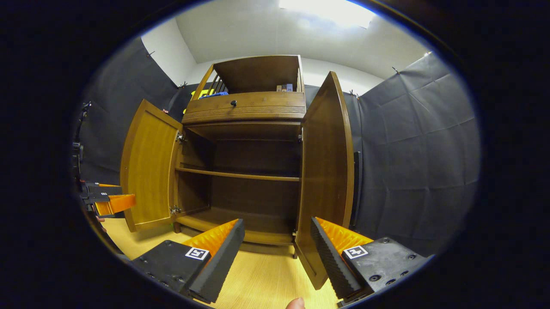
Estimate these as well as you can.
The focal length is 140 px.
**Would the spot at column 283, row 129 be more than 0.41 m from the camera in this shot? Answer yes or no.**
yes

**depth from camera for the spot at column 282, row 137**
Around 0.696 m.

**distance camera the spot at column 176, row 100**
Close to 1.018 m.

